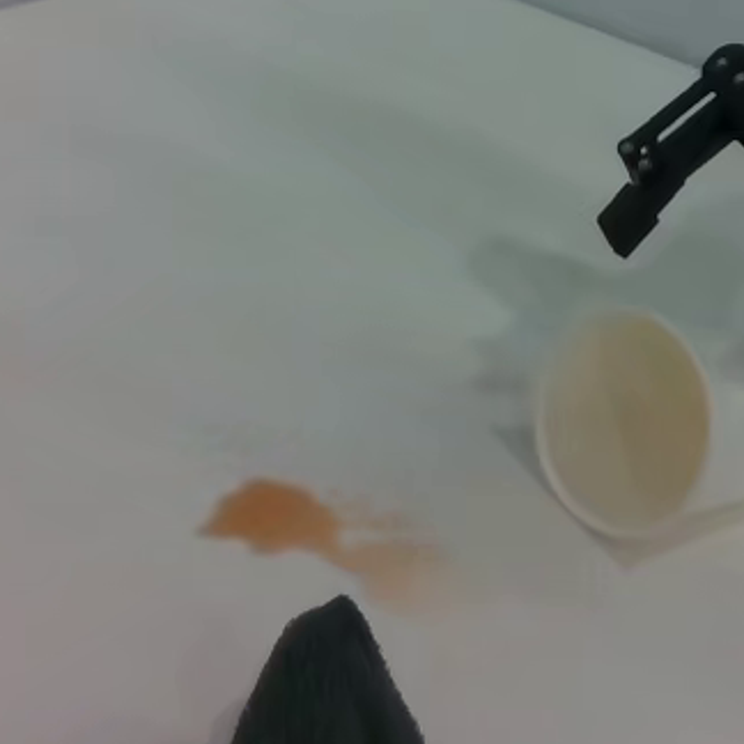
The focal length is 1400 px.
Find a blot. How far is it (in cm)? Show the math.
Location: (274, 517)
Edge pixels: (229, 496), (436, 577)
Size in pixels = √((436 - 229)² + (577 - 496)²) = 222 px
True size ≈ 6.5 cm
Depth = focal length × true size / size in pixels = 1400 × 6.5 / 222 = 41.0 cm
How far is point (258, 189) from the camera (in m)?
0.587
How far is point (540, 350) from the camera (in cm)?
53.3
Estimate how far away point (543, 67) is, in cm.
82.3
